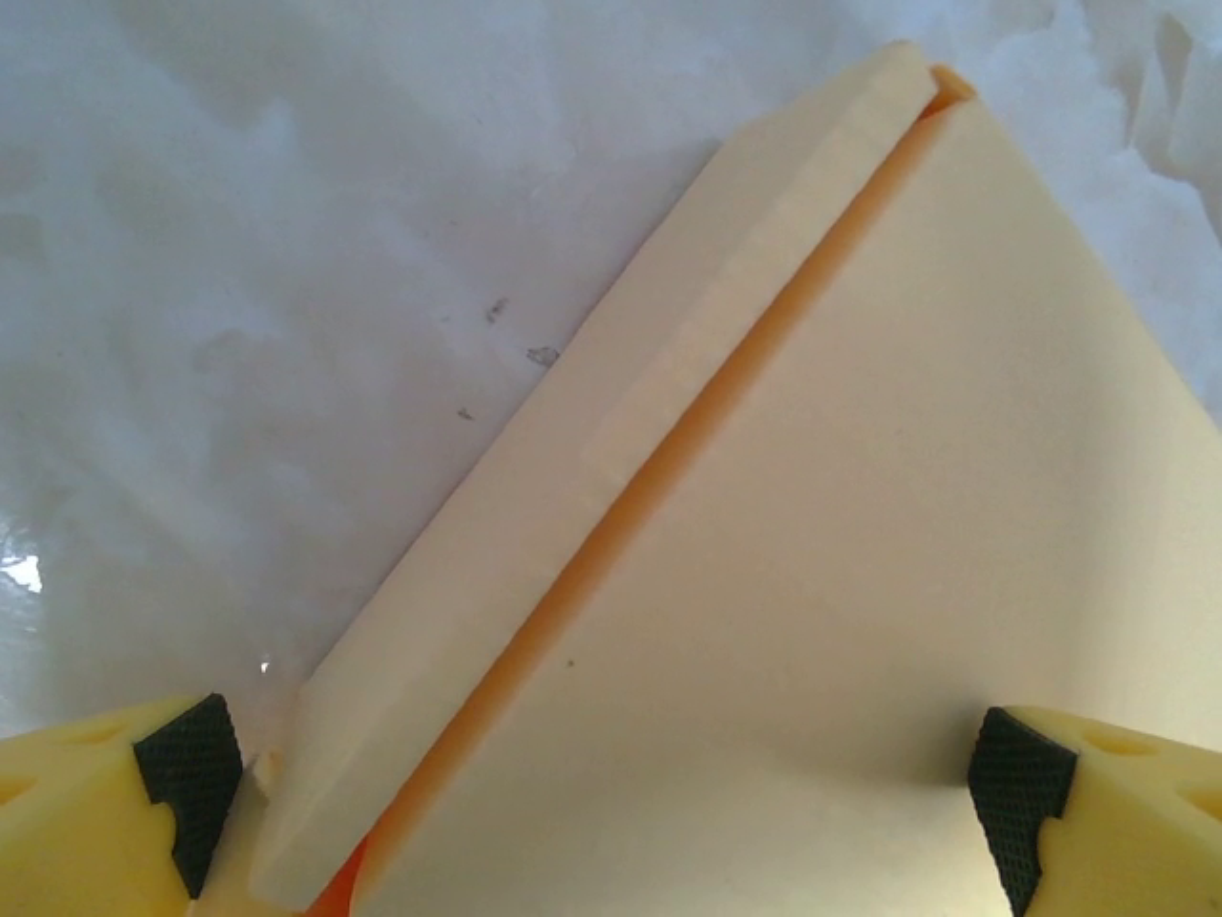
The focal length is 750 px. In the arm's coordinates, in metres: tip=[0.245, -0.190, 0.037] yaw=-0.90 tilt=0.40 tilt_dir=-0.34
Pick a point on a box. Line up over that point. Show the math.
Box: pixel (860, 575)
Going straight down, the gripper lands at: (604, 739)
Gap right in the picture ≈ 0.024 m
Gap up in the picture ≈ 0.024 m
Picture right, in the arm's axes = (cos(yaw), sin(yaw)) = (cos(-0.90), sin(-0.90)) = (0.622, -0.783)
Picture up, in the arm's axes = (-sin(yaw), cos(yaw)) = (0.783, 0.622)
Move = gap right × picture right + gap up × picture up = 0.024 × (0.622, -0.783) + 0.024 × (0.783, 0.622) = (0.034, -0.004) m
Goal = tip + move = (0.245, -0.190) + (0.034, -0.004) = (0.279, -0.194) m
Distance to move = √(0.034² + (-0.004)²) = 0.034 m
Lined up already (within 0.02 m)? 0.034 ≥ 0.02, so no
